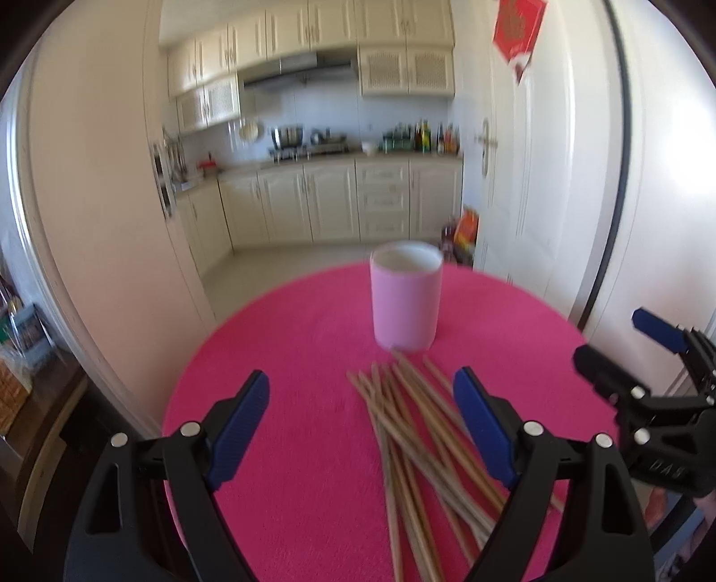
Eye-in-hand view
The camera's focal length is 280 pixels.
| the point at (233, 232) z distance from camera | 2234 mm |
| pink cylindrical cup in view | 1 |
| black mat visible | 0 |
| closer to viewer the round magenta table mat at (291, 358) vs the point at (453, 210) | The round magenta table mat at (291, 358) |
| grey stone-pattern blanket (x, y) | No grey stone-pattern blanket in this image |
